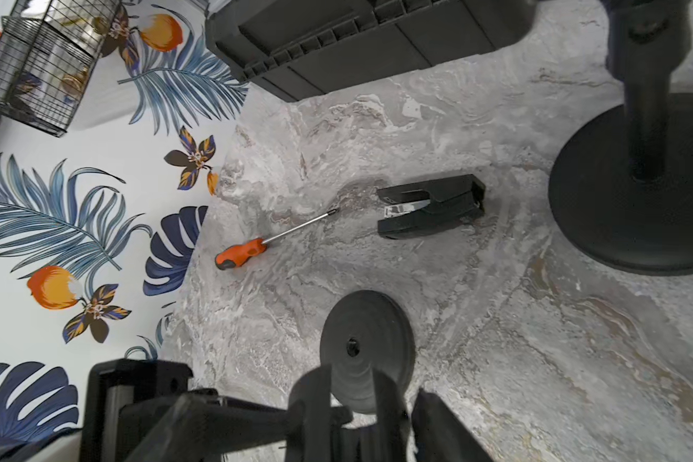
(1) 9.1 centimeters forward along the gripper axis — would that still leave it short of the smaller black disc at column 367, row 343?
A) Yes B) No
Solution: A
(2) left shift needed to align gripper with the smaller black disc at column 367, row 343?
A) Yes B) No
Solution: B
